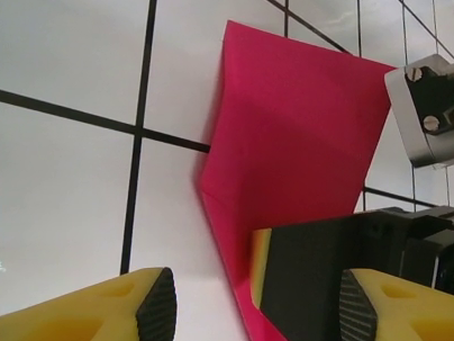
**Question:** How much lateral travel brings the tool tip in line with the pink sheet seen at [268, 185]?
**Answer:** Right 0.2 inches

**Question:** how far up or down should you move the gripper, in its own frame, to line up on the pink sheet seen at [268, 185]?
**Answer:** Down 2.0 inches

